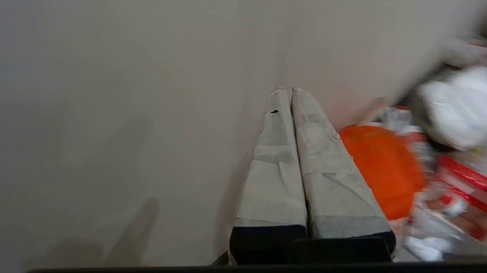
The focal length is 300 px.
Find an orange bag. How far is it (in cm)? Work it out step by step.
Position in the image: (388, 166)
Edges: (365, 125), (412, 206)
Apparent size = sqrt((412 - 365)^2 + (206 - 125)^2) = 94 px
True size ≈ 17.2 cm
Depth = focal length * true size / apparent size = 300 * 17.2 / 94 = 54.9 cm
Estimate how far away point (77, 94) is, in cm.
23.3
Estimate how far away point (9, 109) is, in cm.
20.5
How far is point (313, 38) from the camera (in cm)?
40.4
